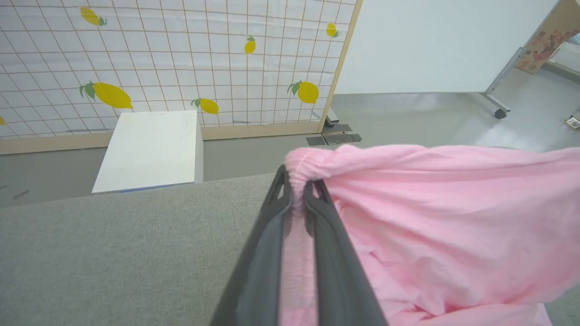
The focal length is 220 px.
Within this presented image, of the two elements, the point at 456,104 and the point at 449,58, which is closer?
the point at 449,58

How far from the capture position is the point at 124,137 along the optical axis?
611 mm

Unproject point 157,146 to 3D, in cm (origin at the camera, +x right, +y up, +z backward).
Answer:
(-35.8, 2.5, -60.6)

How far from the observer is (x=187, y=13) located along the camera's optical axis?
0.520 meters

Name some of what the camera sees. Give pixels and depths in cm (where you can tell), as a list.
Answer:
- grey padded table (113, 253): 22.7 cm
- white box (149, 149): 59.4 cm
- gathered waistband (301, 169)

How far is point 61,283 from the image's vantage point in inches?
7.94

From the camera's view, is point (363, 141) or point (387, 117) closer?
point (363, 141)

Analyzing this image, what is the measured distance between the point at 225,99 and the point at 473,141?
1125 millimetres

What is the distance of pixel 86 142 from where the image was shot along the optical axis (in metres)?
0.709

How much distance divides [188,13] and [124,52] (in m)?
0.192

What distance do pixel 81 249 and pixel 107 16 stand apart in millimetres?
520

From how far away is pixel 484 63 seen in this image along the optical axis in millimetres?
1111

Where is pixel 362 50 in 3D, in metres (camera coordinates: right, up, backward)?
(0.301, 0.422, -0.895)

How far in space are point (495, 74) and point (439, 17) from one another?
0.653m

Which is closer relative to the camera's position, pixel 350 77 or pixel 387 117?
pixel 350 77

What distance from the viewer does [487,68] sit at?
1.140 meters

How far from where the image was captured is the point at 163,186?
1.739 feet

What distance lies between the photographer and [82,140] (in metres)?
0.697
